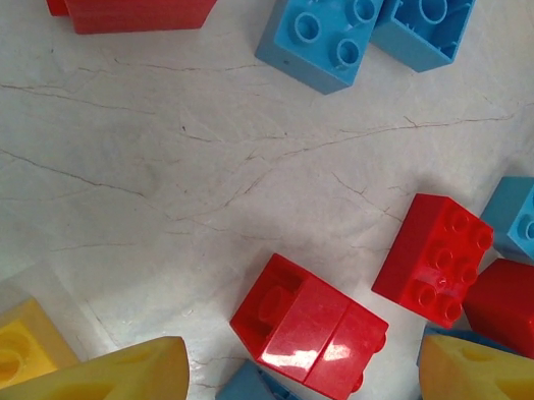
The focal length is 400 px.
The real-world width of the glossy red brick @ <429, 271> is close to 3.7 cm.
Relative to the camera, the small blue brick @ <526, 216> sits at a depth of 18.0 cm.
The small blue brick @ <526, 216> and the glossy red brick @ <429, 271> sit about 5.9 cm from each other.
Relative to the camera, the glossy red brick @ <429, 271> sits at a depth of 16.0 cm.
